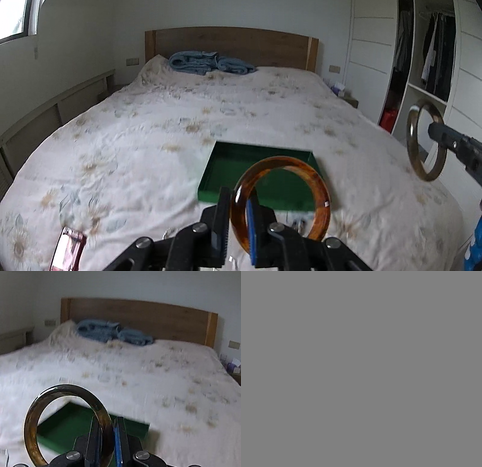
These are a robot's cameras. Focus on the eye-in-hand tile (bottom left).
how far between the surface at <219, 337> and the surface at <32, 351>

2.01 m.

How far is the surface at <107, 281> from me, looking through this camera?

1.86 m.

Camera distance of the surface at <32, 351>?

1.29 m.

